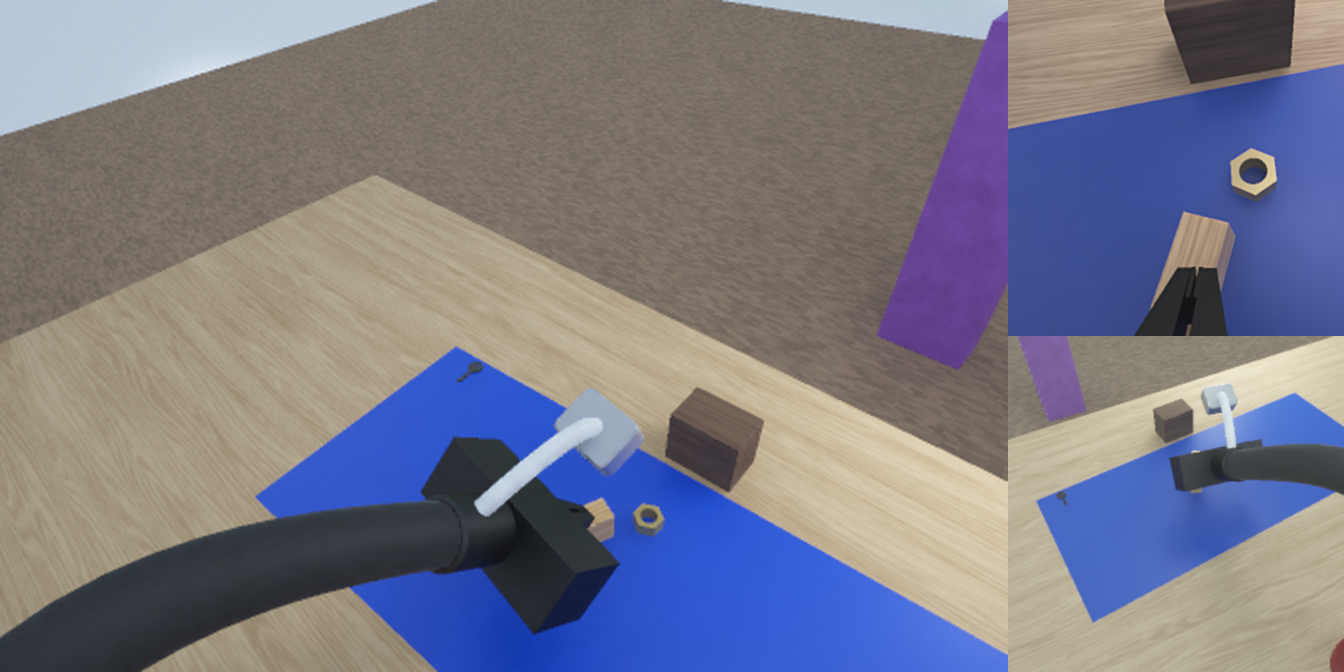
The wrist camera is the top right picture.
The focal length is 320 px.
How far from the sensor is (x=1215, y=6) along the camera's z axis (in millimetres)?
176

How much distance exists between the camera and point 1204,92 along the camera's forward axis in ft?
0.758

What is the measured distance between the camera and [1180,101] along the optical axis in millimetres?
233

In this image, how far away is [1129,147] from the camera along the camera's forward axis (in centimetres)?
22.9

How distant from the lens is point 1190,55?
211mm

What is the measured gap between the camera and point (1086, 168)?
231mm

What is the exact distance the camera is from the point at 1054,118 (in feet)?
0.841

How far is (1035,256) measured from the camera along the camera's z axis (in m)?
0.214
